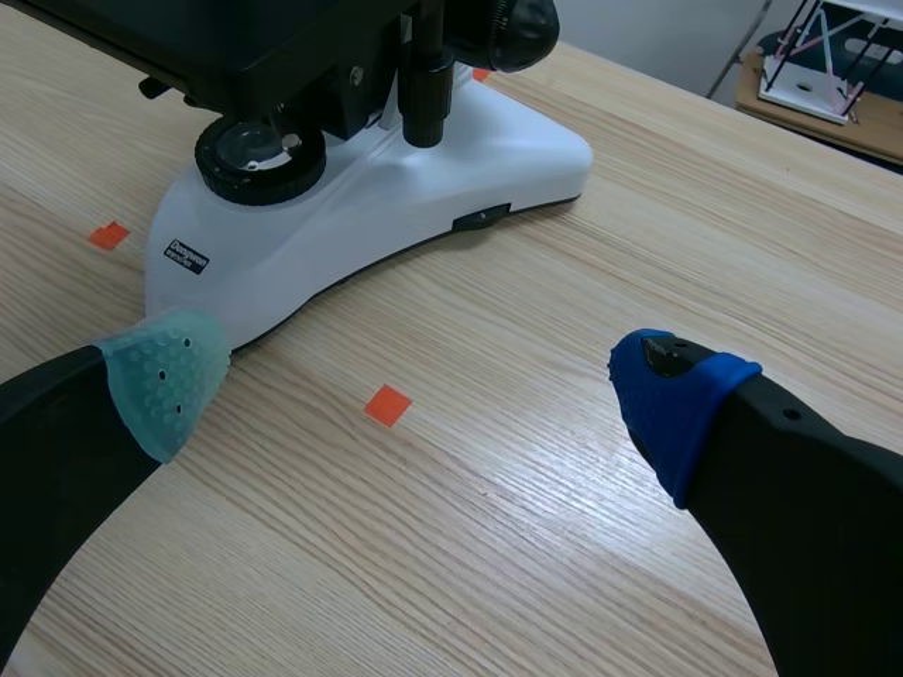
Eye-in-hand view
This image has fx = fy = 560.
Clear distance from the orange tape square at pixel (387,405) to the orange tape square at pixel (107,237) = 19.6 centimeters
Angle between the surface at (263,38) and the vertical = 85 degrees
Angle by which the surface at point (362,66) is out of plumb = 3 degrees
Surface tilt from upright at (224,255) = 69 degrees
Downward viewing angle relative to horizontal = 59 degrees
